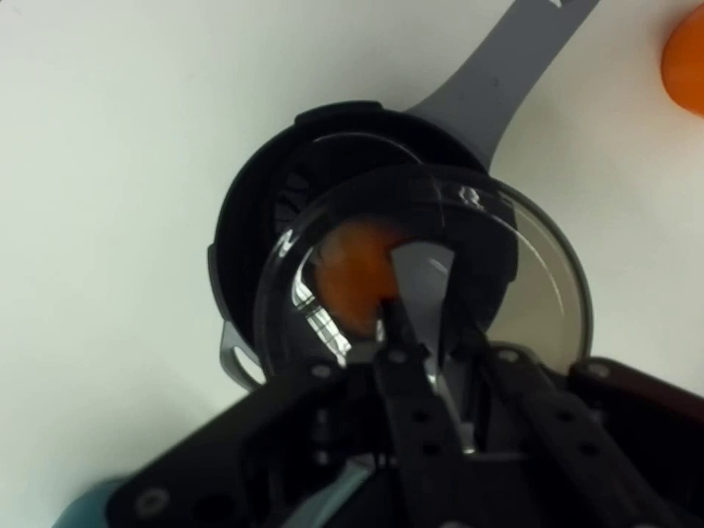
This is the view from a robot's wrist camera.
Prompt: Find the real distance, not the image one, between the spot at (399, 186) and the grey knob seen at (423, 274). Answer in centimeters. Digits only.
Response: 3

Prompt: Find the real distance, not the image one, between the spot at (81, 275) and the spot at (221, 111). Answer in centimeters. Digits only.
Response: 12

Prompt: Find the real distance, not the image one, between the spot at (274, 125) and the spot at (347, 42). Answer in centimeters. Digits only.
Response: 5

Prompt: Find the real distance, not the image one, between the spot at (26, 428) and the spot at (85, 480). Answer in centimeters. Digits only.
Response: 5

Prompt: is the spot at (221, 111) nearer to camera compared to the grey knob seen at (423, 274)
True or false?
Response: False.

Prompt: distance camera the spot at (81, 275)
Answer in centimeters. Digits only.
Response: 29

